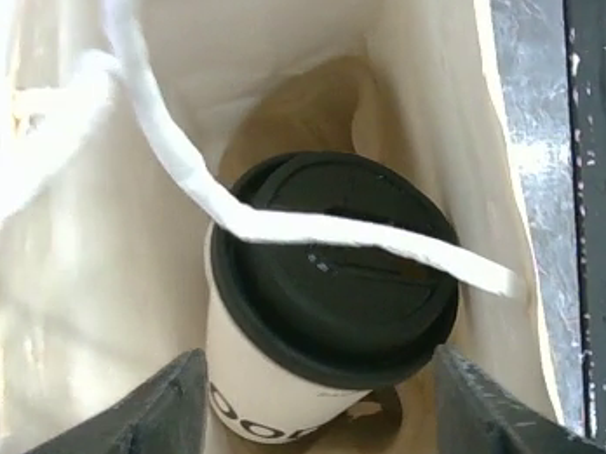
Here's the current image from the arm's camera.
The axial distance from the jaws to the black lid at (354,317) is 41 millimetres.
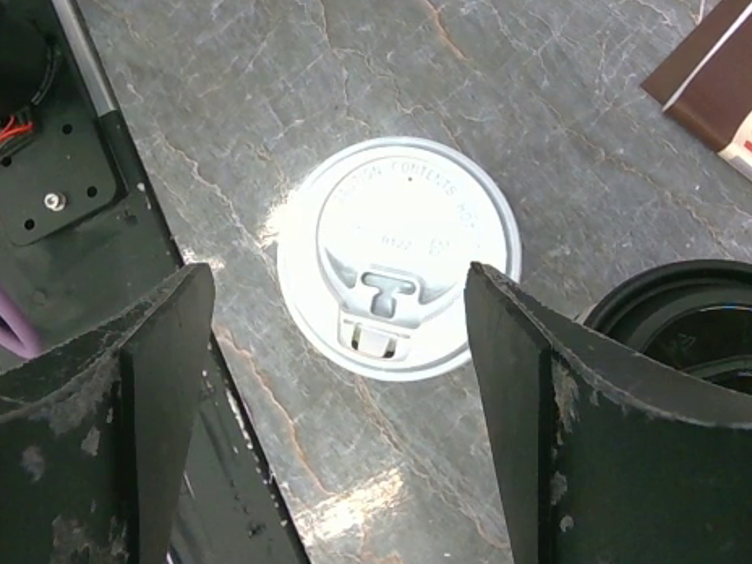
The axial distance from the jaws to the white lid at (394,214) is 58 millimetres.
